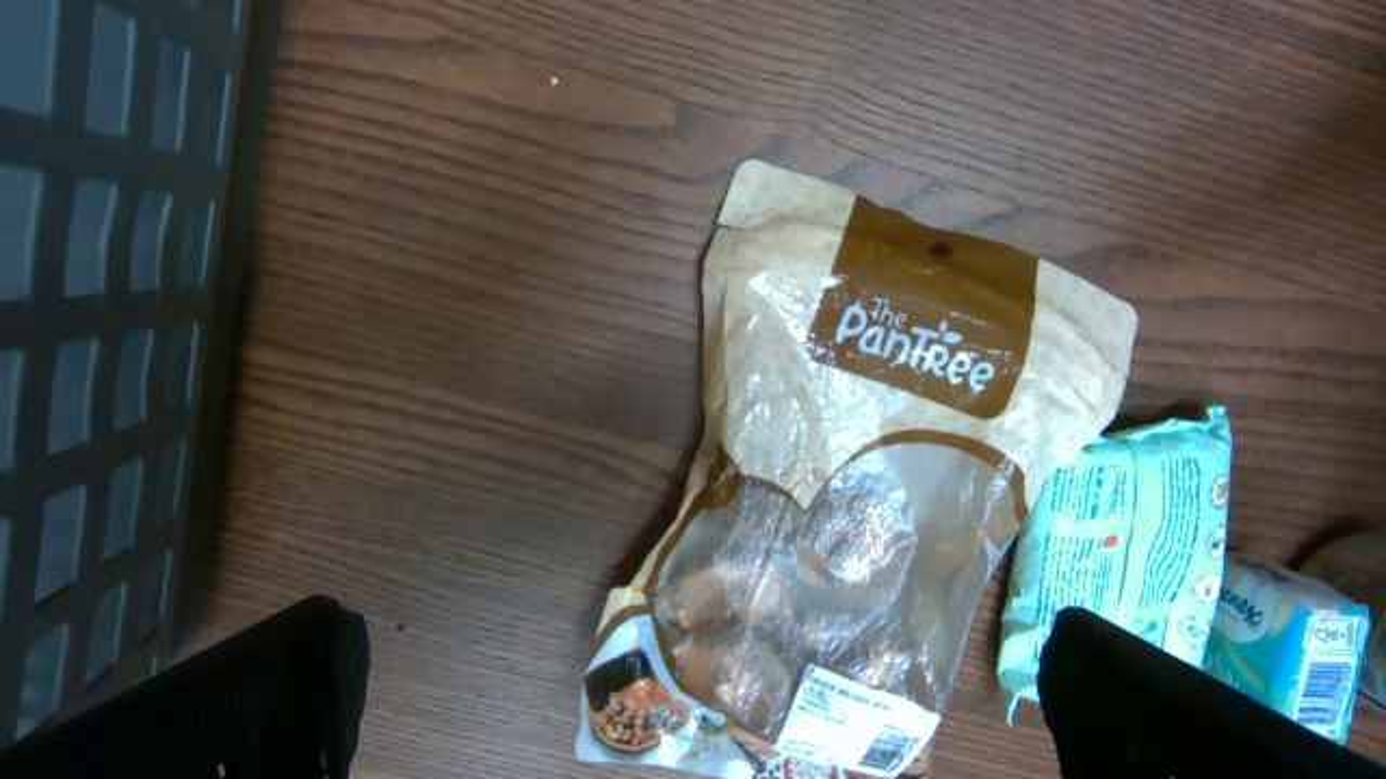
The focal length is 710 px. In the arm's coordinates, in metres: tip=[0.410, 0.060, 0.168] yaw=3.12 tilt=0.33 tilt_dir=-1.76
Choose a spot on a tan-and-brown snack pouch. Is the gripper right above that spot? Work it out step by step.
Tan-and-brown snack pouch: at (917, 358)
Going straight down, the gripper lands at: (665, 420)
Error right in the image ≈ 0.082 m
Error up in the image ≈ 0.027 m
Image right, in the arm's axes = (cos(yaw), sin(yaw)) = (cos(3.12), sin(3.12)) = (-1.000, 0.022)
Image up, in the arm's axes = (-sin(yaw), cos(yaw)) = (-0.022, -1.000)
Move = error right * image right + error up * image up = 0.082 * (-1.000, 0.022) + 0.027 * (-0.022, -1.000) = (-0.083, -0.025) m
New position = tip + move = (0.410, 0.060) + (-0.083, -0.025) = (0.327, 0.035) m
Distance to move = sqrt((-0.083)^2 + (-0.025)^2) = 0.087 m
Lined up (within 0.02 m)? 0.087 >= 0.02, so no
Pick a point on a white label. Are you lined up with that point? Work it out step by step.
White label: at (858, 728)
Going straight down, the gripper lands at: (665, 420)
Error right in the image ≈ 0.069 m
Error up in the image ≈ -0.105 m
Image right, in the arm's axes = (cos(yaw), sin(yaw)) = (cos(3.12), sin(3.12)) = (-1.000, 0.022)
Image up, in the arm's axes = (-sin(yaw), cos(yaw)) = (-0.022, -1.000)
Move = error right * image right + error up * image up = 0.069 * (-1.000, 0.022) + (-0.105) * (-0.022, -1.000) = (-0.067, 0.107) m
New position = tip + move = (0.410, 0.060) + (-0.067, 0.107) = (0.343, 0.167) m
Distance to move = sqrt((-0.067)^2 + 0.107^2) = 0.126 m
Lined up (within 0.02 m)? 0.126 >= 0.02, so no
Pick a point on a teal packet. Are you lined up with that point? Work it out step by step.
Teal packet: at (1122, 533)
Going straight down, the gripper lands at: (665, 420)
Error right in the image ≈ 0.166 m
Error up in the image ≈ -0.036 m
Image right, in the arm's axes = (cos(yaw), sin(yaw)) = (cos(3.12), sin(3.12)) = (-1.000, 0.022)
Image up, in the arm's axes = (-sin(yaw), cos(yaw)) = (-0.022, -1.000)
Move = error right * image right + error up * image up = 0.166 * (-1.000, 0.022) + (-0.036) * (-0.022, -1.000) = (-0.165, 0.040) m
New position = tip + move = (0.410, 0.060) + (-0.165, 0.040) = (0.245, 0.100) m
Distance to move = sqrt((-0.165)^2 + 0.040^2) = 0.170 m
Lined up (within 0.02 m)? 0.170 >= 0.02, so no
